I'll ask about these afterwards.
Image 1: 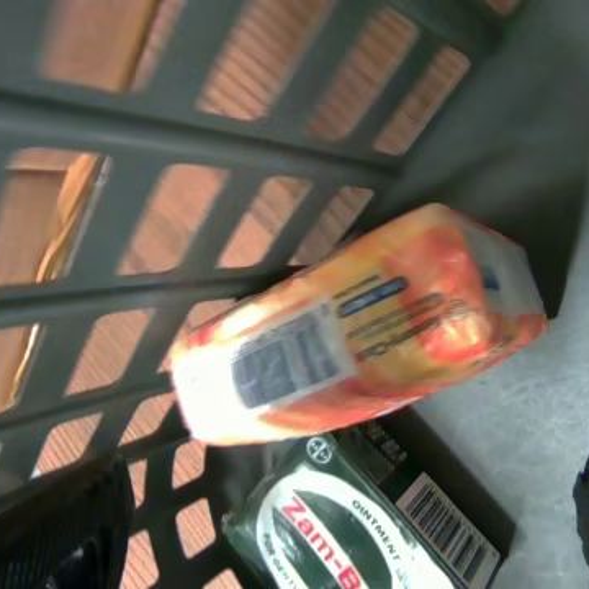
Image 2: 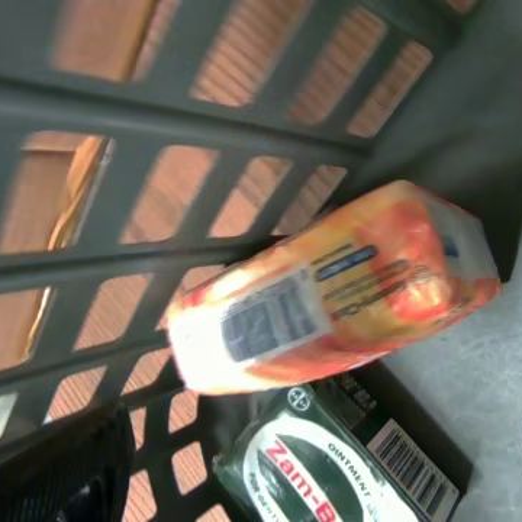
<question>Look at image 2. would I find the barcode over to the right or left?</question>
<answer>Right.</answer>
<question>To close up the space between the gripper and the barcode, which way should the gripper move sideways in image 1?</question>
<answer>Right.</answer>
